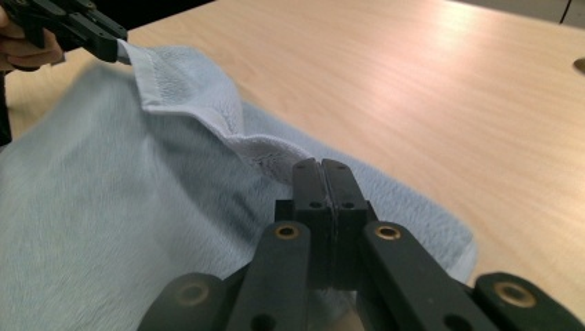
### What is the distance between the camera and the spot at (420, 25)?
about 418 mm

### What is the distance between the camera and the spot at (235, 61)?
about 398 mm

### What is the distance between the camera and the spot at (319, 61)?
about 376 mm

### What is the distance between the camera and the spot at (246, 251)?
about 185 mm

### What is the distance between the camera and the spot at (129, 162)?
about 253 mm

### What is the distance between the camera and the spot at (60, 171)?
about 254 mm

